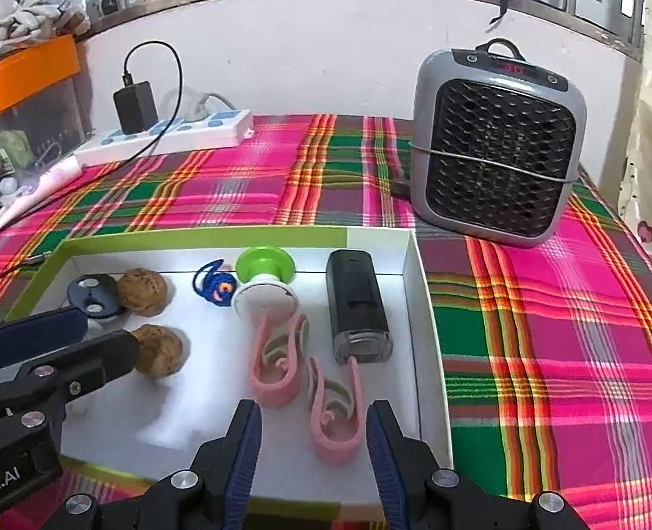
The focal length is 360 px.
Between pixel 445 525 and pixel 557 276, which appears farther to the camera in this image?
pixel 557 276

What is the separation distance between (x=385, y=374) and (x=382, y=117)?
45.1 cm

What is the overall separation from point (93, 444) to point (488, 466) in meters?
0.19

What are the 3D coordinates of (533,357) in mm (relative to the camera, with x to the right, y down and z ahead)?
(117, 47, 174)

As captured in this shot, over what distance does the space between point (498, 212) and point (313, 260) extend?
5.16 inches

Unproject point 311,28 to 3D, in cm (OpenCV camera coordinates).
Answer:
(-1.6, -34.6, 44.2)

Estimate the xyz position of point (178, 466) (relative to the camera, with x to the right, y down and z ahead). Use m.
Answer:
(-0.065, 0.087, 0.132)

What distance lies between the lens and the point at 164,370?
158 millimetres

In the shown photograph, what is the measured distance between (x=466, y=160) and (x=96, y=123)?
651 mm

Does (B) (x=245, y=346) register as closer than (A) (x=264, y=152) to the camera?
Yes

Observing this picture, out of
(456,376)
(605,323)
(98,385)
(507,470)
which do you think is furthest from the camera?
(605,323)

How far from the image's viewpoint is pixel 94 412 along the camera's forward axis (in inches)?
5.86

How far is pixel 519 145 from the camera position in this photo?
0.641 feet

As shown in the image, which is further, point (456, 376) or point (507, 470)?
point (456, 376)

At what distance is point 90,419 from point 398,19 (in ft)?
1.82

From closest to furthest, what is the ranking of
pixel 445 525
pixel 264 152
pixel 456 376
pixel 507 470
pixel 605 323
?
1. pixel 445 525
2. pixel 507 470
3. pixel 456 376
4. pixel 605 323
5. pixel 264 152

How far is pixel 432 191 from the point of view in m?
0.24

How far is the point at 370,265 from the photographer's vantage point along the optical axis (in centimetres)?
20.1

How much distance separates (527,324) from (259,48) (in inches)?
19.80

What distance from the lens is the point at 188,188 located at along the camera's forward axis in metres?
0.32

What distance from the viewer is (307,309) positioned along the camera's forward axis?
0.20 m

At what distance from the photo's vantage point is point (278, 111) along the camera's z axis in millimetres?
527

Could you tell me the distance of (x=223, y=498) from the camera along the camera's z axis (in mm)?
65
